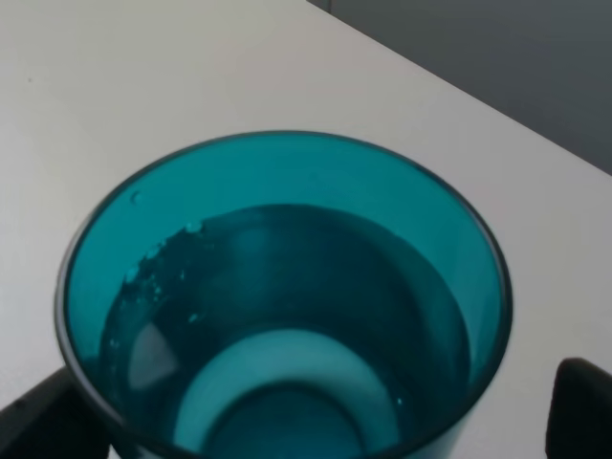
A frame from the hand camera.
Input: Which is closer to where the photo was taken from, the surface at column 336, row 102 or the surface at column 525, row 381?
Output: surface at column 525, row 381
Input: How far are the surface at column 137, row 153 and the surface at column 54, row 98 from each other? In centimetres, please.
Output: 6.1
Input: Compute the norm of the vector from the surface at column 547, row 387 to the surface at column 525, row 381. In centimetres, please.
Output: 0.7
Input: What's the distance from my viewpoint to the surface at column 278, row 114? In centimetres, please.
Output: 28.9
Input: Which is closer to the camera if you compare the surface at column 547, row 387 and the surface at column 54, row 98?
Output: surface at column 547, row 387
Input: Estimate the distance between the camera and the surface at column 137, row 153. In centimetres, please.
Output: 26.3
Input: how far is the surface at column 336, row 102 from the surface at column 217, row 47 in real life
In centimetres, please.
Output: 7.9
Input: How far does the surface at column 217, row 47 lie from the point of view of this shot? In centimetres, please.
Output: 32.5
